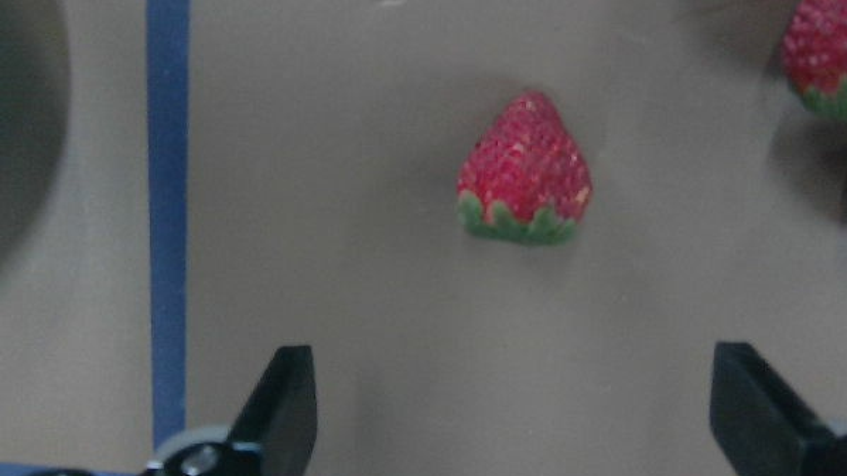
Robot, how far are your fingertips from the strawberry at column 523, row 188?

43 mm

